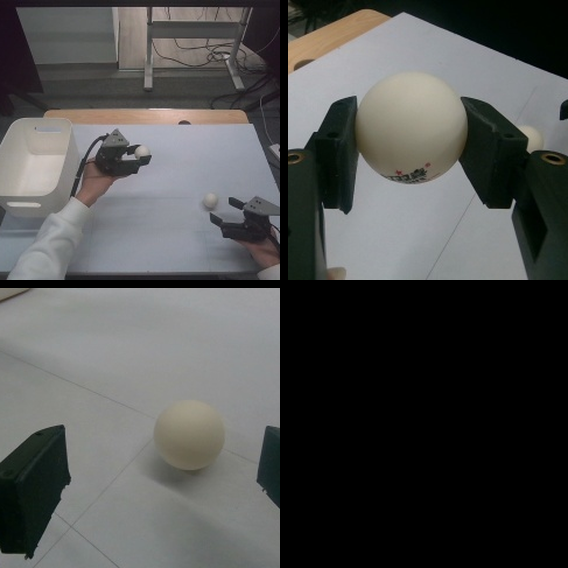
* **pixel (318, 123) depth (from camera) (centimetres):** 29.3
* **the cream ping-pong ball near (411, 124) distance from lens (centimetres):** 9.0
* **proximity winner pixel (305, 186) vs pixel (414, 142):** pixel (305, 186)
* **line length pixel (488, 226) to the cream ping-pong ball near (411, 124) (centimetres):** 19.9
